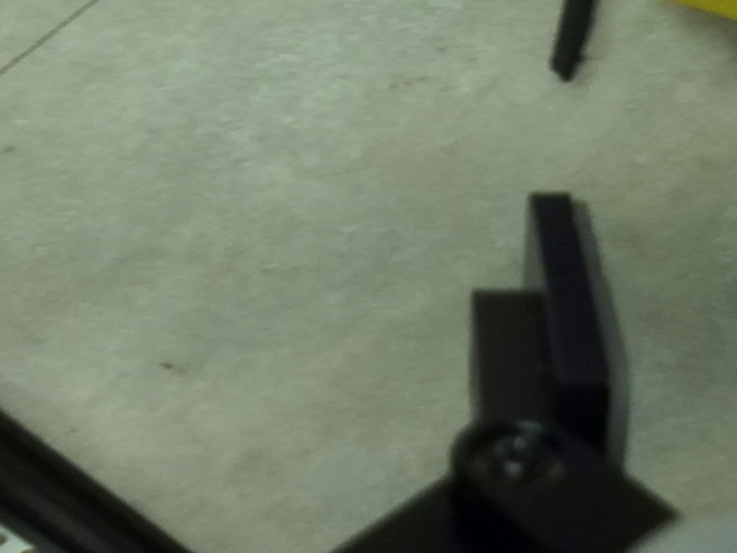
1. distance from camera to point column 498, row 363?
12.6 centimetres.
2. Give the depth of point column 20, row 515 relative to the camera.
38.6 centimetres.
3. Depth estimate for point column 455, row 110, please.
32.8 centimetres.
